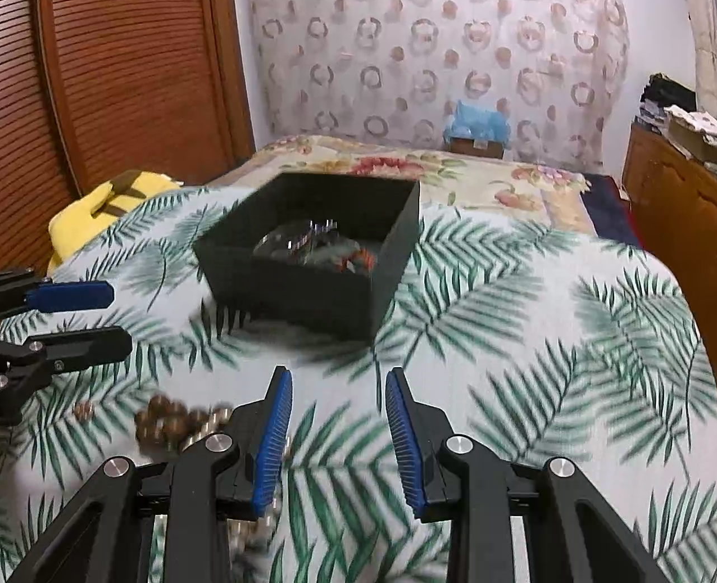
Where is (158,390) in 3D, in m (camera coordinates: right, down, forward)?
(-0.127, 0.064, 0.189)

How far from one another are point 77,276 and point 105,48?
2.779ft

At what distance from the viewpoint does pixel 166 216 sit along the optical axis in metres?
0.38

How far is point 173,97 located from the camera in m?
0.94

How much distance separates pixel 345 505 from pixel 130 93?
1.16 meters

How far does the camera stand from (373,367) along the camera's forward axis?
200mm

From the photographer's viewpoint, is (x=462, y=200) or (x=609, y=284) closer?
(x=609, y=284)

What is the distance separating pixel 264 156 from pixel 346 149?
1.114ft

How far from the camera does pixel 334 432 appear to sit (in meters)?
0.17

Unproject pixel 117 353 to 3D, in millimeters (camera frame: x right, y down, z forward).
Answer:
(-113, 30, 133)

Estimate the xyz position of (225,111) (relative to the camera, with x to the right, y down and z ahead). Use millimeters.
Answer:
(-539, -746, 1211)

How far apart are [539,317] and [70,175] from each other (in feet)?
3.51

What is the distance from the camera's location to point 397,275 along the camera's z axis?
0.792ft

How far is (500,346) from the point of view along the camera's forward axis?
0.20 meters

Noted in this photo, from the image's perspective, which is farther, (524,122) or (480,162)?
(524,122)

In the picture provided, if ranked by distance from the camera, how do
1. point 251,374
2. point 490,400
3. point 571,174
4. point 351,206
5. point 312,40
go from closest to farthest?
point 490,400, point 251,374, point 351,206, point 571,174, point 312,40

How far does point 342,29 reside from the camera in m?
1.62

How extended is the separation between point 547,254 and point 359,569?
0.896 ft

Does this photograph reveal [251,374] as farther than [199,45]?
No

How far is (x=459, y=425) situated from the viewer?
167mm

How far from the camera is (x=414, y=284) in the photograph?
25.4 cm

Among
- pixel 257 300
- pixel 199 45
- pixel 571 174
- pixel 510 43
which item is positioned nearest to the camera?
pixel 257 300

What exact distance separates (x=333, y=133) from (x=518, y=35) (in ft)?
4.39
